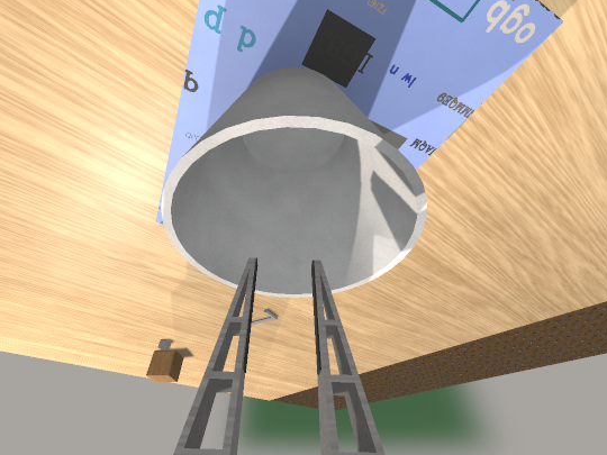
The book located at (359,33) has a depth from the camera of 118 mm.
The cube located at (165,366) has a depth from the camera of 416 mm.
The nut located at (164,344) has a depth from the camera of 394 mm.
The point at (518,91) has a depth from the camera of 150 mm.
The hex key located at (265,319) has a depth from the camera of 348 mm.
The cup located at (293,190) has a depth from the camera of 162 mm.
Between the nut located at (164,344) and the cup located at (293,190), the distance is 357 mm.
